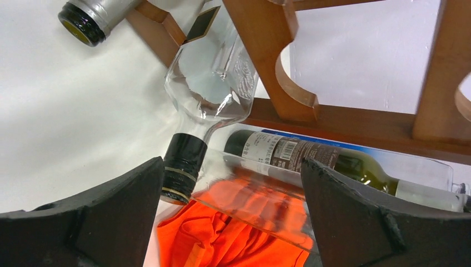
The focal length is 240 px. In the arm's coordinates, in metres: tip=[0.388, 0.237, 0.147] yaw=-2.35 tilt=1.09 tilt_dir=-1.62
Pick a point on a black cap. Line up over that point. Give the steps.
Black cap: pixel (187, 149)
Going straight down, the gripper lands at: (180, 148)
Error right in the picture ~ 0.004 m
Error up in the picture ~ -0.001 m
Picture right, in the arm's axes = (cos(yaw), sin(yaw)) = (cos(-2.35), sin(-2.35)) = (-0.703, -0.711)
Picture up, in the arm's axes = (-sin(yaw), cos(yaw)) = (0.711, -0.703)
Move = error right * picture right + error up * picture up = 0.004 * (-0.703, -0.711) + (-0.001) * (0.711, -0.703) = (-0.004, -0.002) m
Target = tip + move = (0.388, 0.237) + (-0.004, -0.002) = (0.384, 0.235) m
Length of the move = sqrt((-0.004)**2 + (-0.002)**2) = 0.004 m
Lined up before the move (within 0.02 m)? 0.004 < 0.02, so yes
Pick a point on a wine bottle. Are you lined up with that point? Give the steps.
Wine bottle: pixel (211, 77)
Going straight down, the gripper lands at: (180, 148)
Error right in the picture ~ 0.035 m
Error up in the picture ~ 0.050 m
Picture right, in the arm's axes = (cos(yaw), sin(yaw)) = (cos(-2.35), sin(-2.35)) = (-0.703, -0.711)
Picture up, in the arm's axes = (-sin(yaw), cos(yaw)) = (0.711, -0.703)
Move = error right * picture right + error up * picture up = 0.035 * (-0.703, -0.711) + 0.050 * (0.711, -0.703) = (0.011, -0.060) m
Target = tip + move = (0.388, 0.237) + (0.011, -0.060) = (0.399, 0.177) m
Length of the move = sqrt(0.011**2 + (-0.060)**2) = 0.061 m
Lined up (within 0.02 m)? 0.061 >= 0.02, so no
